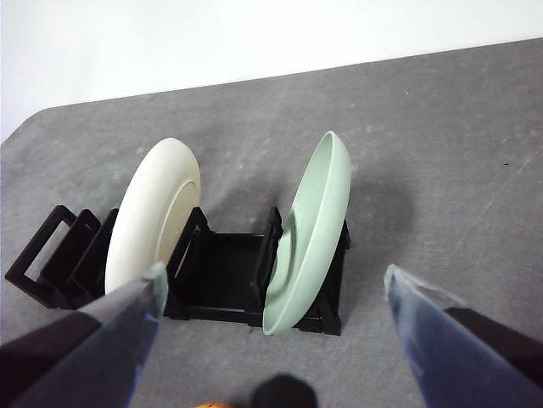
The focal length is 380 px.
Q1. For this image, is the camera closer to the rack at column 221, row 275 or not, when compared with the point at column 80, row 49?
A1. yes

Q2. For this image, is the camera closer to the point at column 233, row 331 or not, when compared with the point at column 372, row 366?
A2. no

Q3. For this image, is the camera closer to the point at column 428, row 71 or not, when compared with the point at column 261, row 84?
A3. yes

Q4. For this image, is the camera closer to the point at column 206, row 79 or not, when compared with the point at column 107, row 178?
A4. no

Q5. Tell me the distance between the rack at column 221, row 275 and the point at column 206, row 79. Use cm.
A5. 49.9 centimetres

